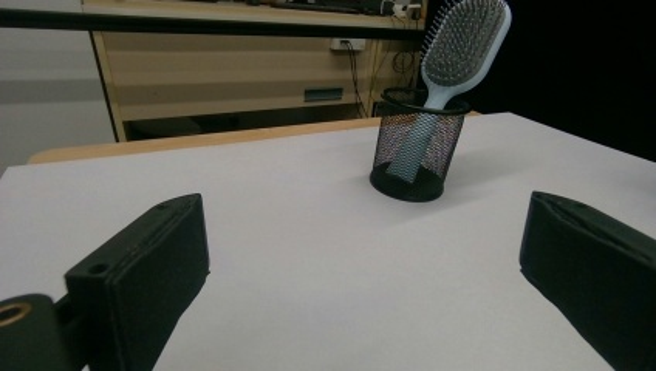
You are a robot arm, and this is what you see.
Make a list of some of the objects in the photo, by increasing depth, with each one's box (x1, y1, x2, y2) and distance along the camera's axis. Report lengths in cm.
1. black mesh pen holder: [370, 88, 470, 203], 32.3 cm
2. light blue hairbrush: [387, 0, 512, 182], 34.2 cm
3. white power outlet: [330, 39, 365, 51], 151.3 cm

